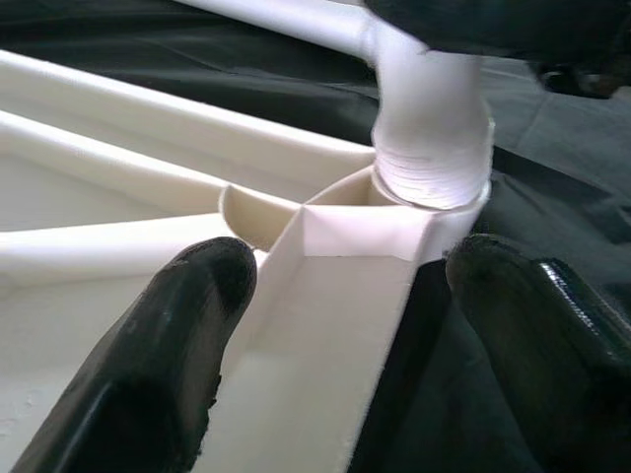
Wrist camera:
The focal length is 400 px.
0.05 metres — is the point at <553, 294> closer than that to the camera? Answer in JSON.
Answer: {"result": false}
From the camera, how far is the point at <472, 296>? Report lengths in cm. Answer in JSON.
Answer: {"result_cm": 9.0}
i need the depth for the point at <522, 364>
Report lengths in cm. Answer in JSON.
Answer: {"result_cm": 7.2}
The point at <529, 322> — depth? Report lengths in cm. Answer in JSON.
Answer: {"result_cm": 6.9}
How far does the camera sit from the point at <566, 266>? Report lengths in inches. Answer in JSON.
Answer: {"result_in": 2.9}
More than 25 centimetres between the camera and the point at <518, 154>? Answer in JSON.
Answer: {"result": true}
